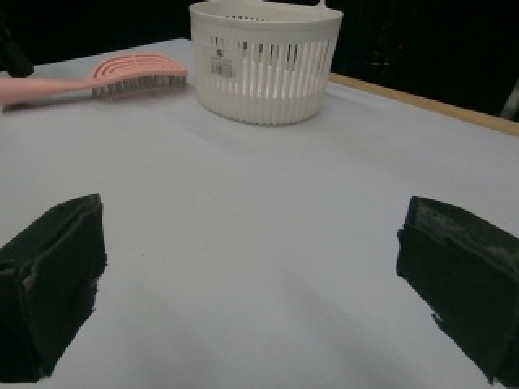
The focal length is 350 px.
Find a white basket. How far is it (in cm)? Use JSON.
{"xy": [265, 44], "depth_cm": 31.4}
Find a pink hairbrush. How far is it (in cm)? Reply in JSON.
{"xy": [138, 73], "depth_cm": 41.2}
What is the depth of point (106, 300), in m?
0.19
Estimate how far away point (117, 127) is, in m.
0.37
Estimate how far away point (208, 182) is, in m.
0.28
